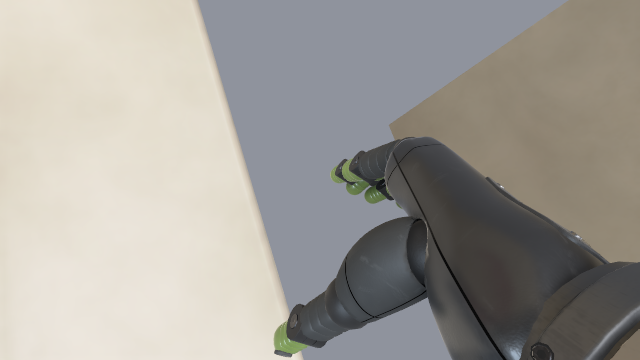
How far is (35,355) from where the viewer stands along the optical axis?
0.190m

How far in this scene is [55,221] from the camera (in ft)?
0.719

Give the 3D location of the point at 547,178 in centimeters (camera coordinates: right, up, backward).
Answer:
(110.0, 0.7, -138.0)

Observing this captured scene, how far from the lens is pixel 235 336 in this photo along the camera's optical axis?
0.845 feet

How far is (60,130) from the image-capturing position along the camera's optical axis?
0.241m

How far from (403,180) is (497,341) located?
2.54 inches

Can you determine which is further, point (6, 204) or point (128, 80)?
point (128, 80)

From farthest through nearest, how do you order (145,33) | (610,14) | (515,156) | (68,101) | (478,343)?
(515,156) → (610,14) → (145,33) → (68,101) → (478,343)

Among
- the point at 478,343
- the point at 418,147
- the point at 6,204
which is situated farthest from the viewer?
the point at 6,204

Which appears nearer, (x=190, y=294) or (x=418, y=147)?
(x=418, y=147)

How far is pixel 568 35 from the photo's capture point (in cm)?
125.0

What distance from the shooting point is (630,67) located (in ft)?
3.684

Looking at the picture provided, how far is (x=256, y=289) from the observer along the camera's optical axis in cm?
28.2

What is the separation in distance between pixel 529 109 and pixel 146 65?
1.647m

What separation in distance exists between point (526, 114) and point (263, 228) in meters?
1.586

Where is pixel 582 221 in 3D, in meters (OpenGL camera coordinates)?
(1.197, -0.189, -1.301)

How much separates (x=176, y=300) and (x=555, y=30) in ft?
5.746

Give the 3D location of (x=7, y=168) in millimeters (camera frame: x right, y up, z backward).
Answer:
(-235, 9, -215)

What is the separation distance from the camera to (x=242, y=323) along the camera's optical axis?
264 mm

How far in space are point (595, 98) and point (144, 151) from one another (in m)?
1.665

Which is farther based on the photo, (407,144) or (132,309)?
(132,309)

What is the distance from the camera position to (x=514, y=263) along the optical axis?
0.218 feet

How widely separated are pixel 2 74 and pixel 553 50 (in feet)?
5.799
